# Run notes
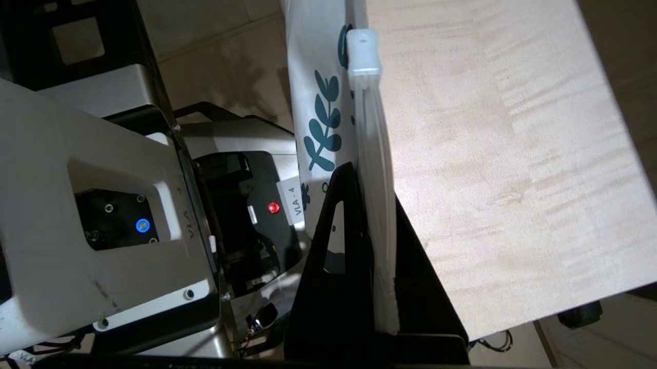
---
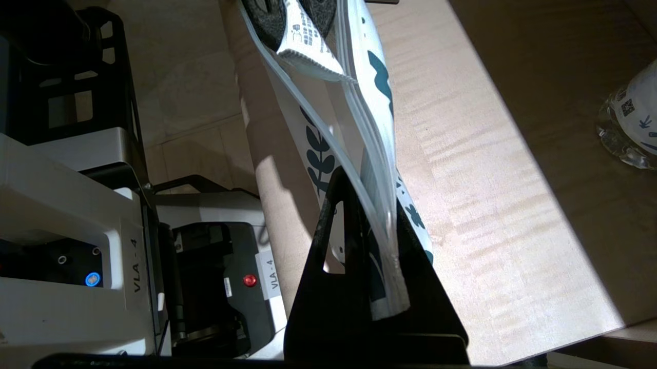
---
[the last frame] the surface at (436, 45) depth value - 29.1 cm
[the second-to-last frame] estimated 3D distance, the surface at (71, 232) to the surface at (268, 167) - 56.6 cm
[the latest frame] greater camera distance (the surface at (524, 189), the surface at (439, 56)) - The surface at (439, 56)
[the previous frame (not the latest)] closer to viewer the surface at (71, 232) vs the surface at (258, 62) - The surface at (71, 232)
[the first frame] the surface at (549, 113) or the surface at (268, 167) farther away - The surface at (268, 167)
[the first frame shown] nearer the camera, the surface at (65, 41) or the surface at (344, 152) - The surface at (344, 152)
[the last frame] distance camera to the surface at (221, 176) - 108.2 cm
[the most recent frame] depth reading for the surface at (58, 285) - 24.6 cm
